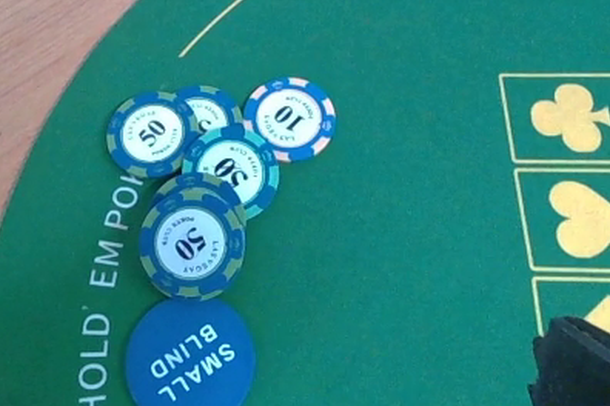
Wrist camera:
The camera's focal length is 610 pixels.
fingertips to the blue disc at (190, 351), forward component along the gripper's axis only? Around 0.099 m to go.
In this picture, the blue disc at (190, 351) is left of the gripper or right? Left, I think.
